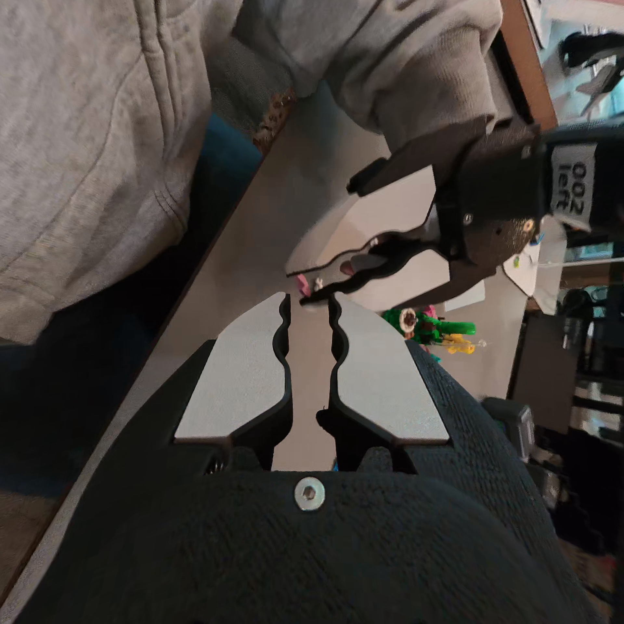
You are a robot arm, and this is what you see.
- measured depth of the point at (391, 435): 0.064m
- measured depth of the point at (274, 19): 0.166m
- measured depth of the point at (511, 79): 0.493m
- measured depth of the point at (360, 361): 0.086m
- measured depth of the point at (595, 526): 1.133m
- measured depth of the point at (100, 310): 0.251m
